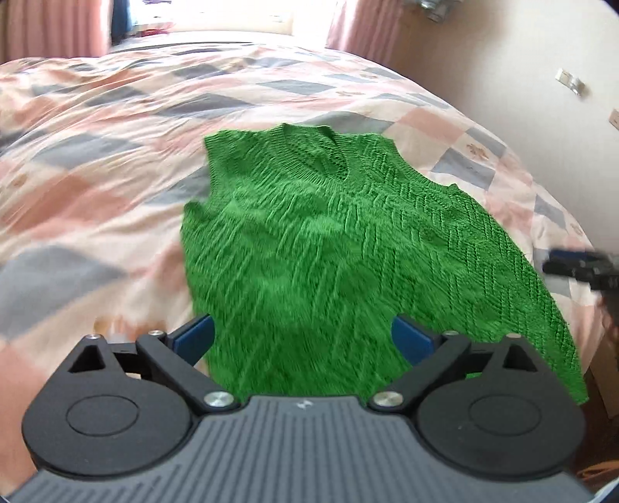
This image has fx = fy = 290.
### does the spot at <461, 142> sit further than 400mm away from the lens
Yep.

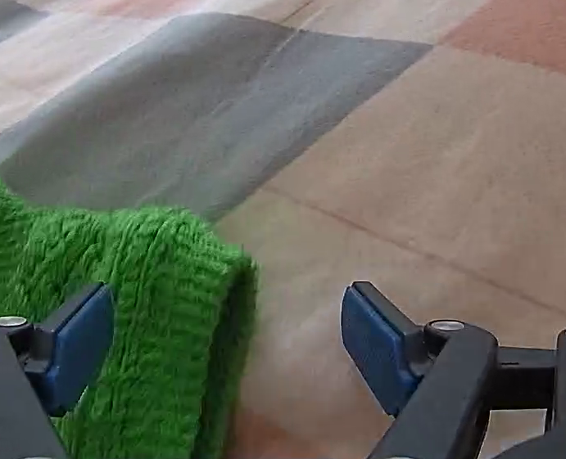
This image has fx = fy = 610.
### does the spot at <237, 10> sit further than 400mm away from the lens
Nope.

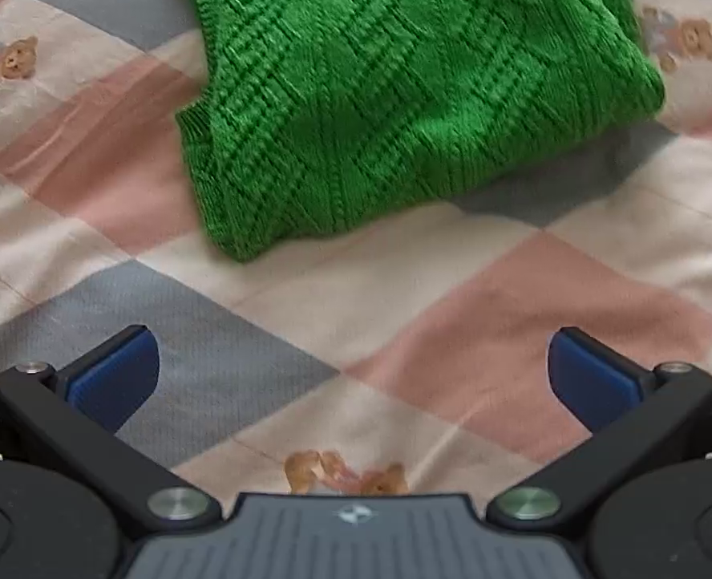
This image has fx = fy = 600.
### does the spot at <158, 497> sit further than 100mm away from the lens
Nope.

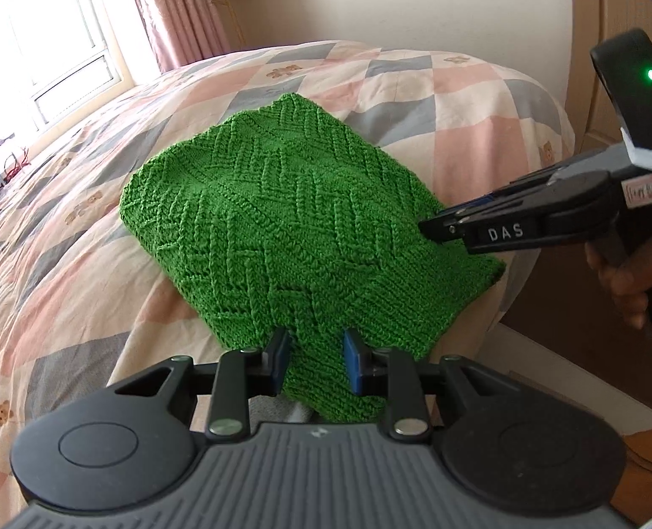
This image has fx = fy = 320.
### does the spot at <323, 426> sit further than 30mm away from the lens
Yep.

